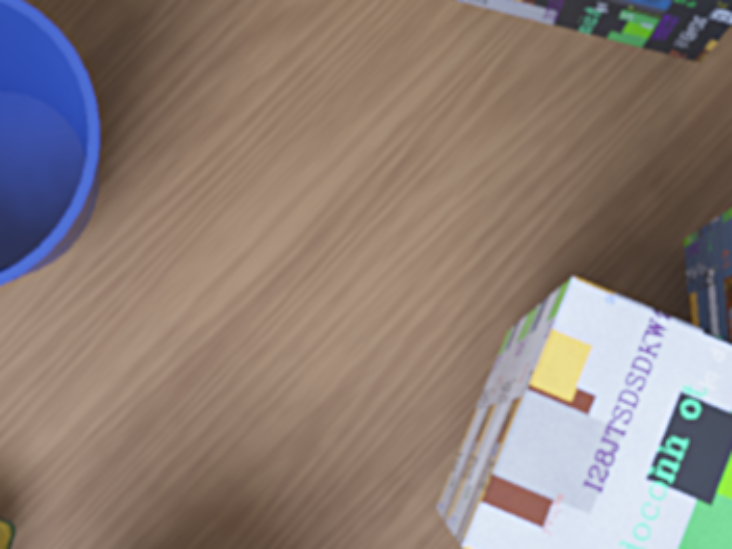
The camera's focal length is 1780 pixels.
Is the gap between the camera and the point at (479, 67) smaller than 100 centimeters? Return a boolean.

True

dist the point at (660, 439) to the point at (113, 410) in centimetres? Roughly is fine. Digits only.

25

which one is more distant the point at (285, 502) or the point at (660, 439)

point at (285, 502)

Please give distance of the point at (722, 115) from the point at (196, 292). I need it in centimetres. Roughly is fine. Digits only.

18

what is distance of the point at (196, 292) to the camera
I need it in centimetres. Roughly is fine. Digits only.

58

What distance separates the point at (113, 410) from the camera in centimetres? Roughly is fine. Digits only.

58

